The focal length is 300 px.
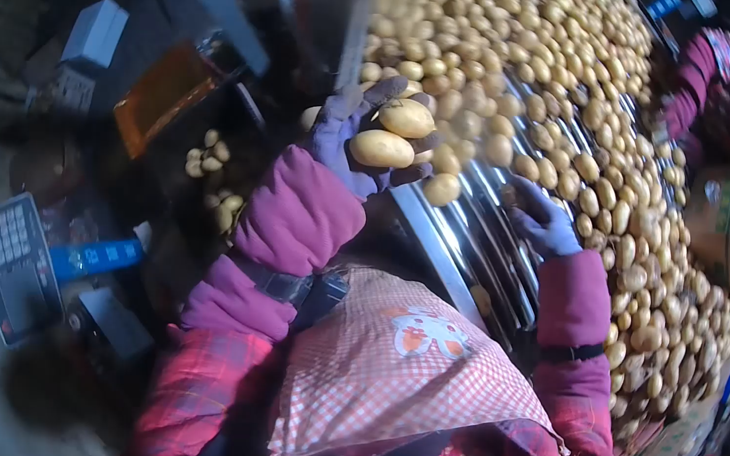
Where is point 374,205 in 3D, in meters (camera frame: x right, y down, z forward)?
(0.016, -0.039, 0.537)

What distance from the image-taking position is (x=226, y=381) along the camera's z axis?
0.189 metres

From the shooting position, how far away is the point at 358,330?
0.248 meters

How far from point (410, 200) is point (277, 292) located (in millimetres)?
205

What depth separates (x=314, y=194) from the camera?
254 millimetres

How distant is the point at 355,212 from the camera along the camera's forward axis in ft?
0.923

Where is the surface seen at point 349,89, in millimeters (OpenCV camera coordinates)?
(-11, -118, 238)

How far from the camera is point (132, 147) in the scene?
0.574m

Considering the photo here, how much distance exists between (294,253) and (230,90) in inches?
18.26

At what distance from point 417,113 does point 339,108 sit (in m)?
0.071

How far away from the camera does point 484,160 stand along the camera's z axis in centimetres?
44.9

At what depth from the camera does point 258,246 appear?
25.6 cm

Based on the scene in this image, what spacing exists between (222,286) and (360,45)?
391 millimetres

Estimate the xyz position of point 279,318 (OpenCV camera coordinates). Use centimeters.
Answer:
(-8.1, 8.8, 27.4)

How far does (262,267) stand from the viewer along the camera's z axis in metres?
0.272

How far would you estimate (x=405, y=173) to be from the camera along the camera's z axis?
0.293m

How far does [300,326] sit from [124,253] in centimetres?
59.0
